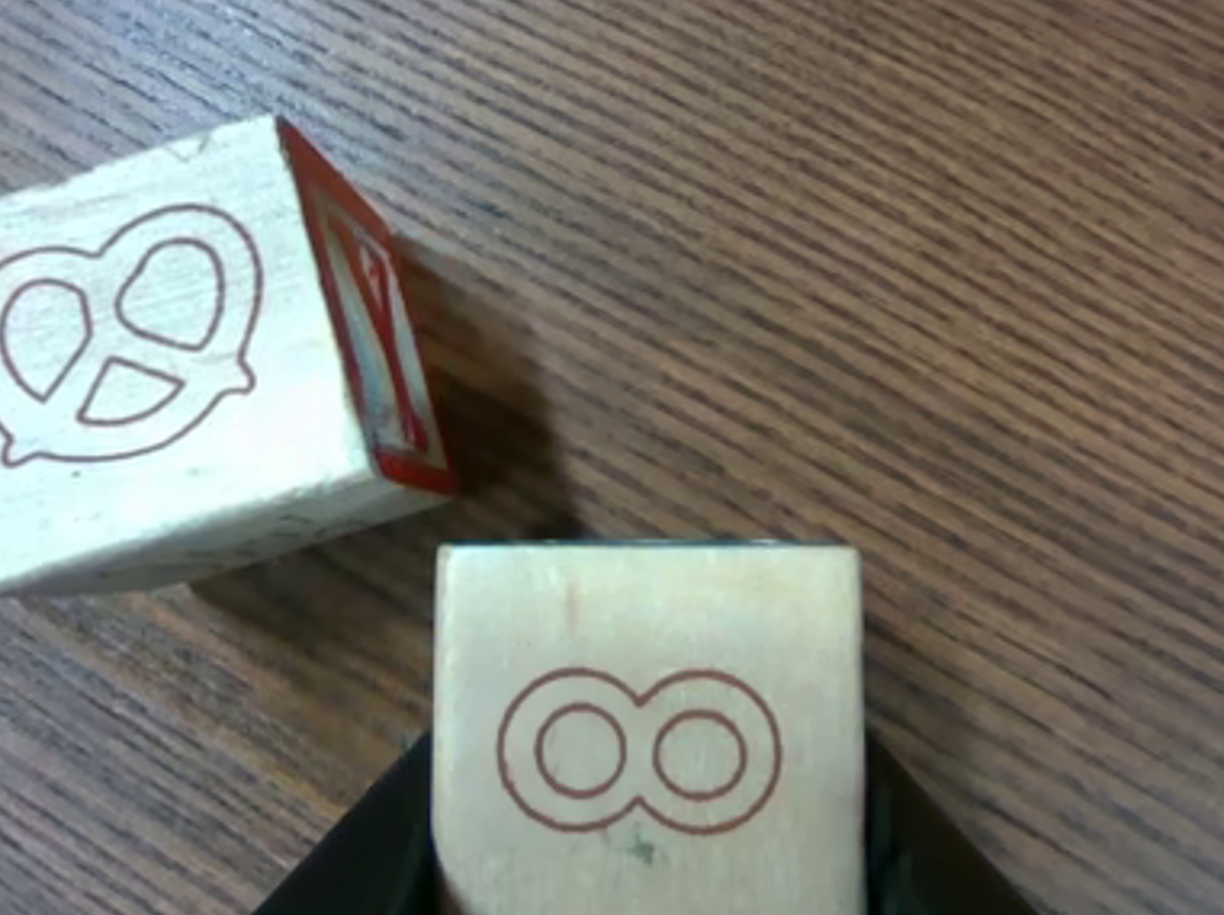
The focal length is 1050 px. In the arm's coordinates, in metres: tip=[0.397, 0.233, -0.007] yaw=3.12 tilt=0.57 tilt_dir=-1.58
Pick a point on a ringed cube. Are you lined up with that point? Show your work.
Ringed cube: at (644, 736)
Where the gripper would land: (646, 777)
Offset right in the image ~ 0.001 m
Offset up in the image ~ 0.008 m
Image right, in the arm's axes = (cos(yaw), sin(yaw)) = (cos(3.12), sin(3.12)) = (-1.000, 0.022)
Image up, in the arm's axes = (-sin(yaw), cos(yaw)) = (-0.022, -1.000)
Move = offset right * image right + offset up * image up = 0.001 * (-1.000, 0.022) + 0.008 * (-0.022, -1.000) = (-0.001, -0.008) m
Goal = tip + move = (0.397, 0.233) + (-0.001, -0.008) = (0.396, 0.225) m
Distance to move = sqrt((-0.001)**2 + (-0.008)**2) = 0.008 m
Lined up (within 0.02 m)? 0.008 < 0.02, so yes
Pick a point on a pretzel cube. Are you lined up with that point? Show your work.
Pretzel cube: at (159, 399)
Where the gripper would land: (646, 777)
Offset right in the image ~ -0.035 m
Offset up in the image ~ 0.031 m
Image right, in the arm's axes = (cos(yaw), sin(yaw)) = (cos(3.12), sin(3.12)) = (-1.000, 0.022)
Image up, in the arm's axes = (-sin(yaw), cos(yaw)) = (-0.022, -1.000)
Move = offset right * image right + offset up * image up = -0.035 * (-1.000, 0.022) + 0.031 * (-0.022, -1.000) = (0.034, -0.032) m
Goal = tip + move = (0.397, 0.233) + (0.034, -0.032) = (0.431, 0.201) m
Distance to move = sqrt(0.034**2 + (-0.032)**2) = 0.047 m
Lined up (within 0.02 m)? 0.047 >= 0.02, so no
